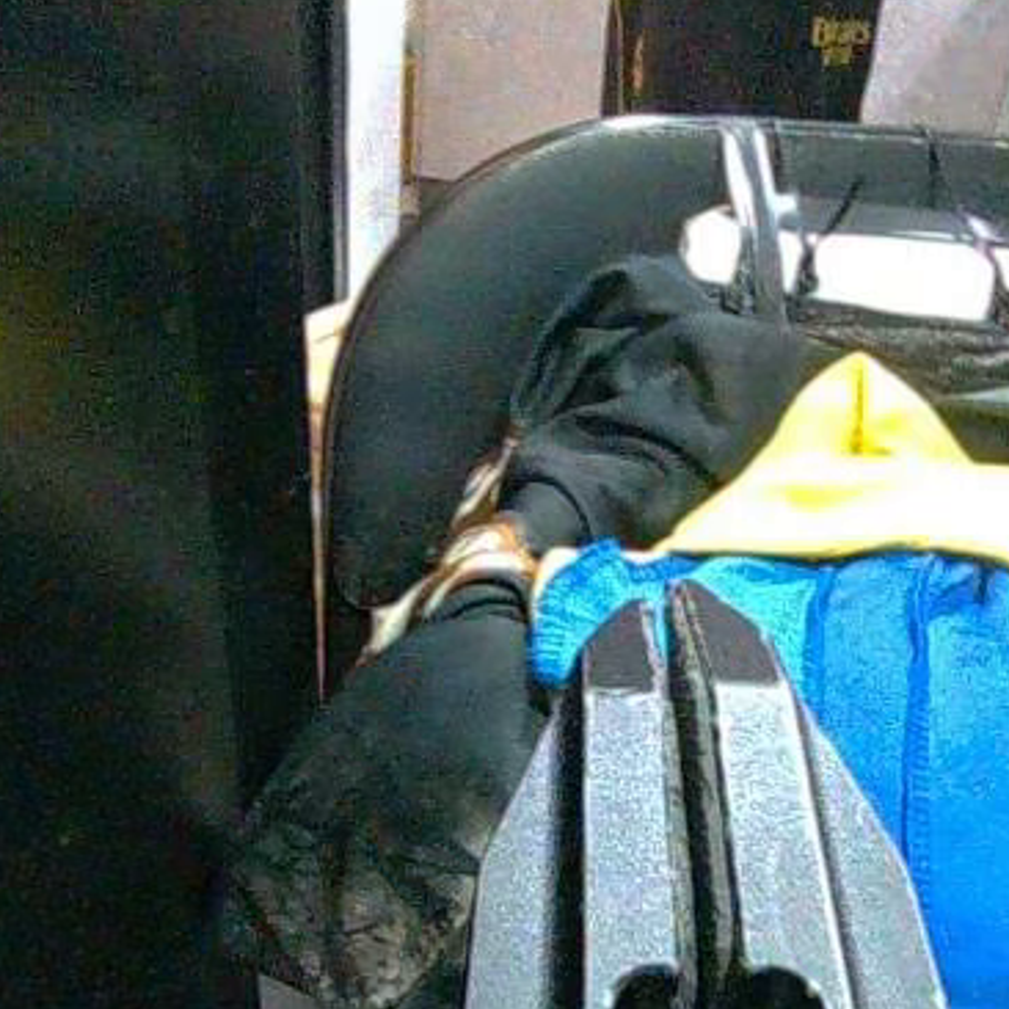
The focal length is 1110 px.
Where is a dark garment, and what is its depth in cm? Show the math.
Pixel: (715, 34)
Opposite edges: (611, 32), (873, 38)
Size in the image = sqrt((873 - 611)^2 + (38 - 32)^2) = 262 px
Physical size ≈ 26.2 cm
Distance = focal length * physical size / size in the image = 1110 * 26.2 / 262 = 111.0 cm
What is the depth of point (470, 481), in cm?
39.6
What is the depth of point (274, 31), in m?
0.300
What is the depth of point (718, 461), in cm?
32.5
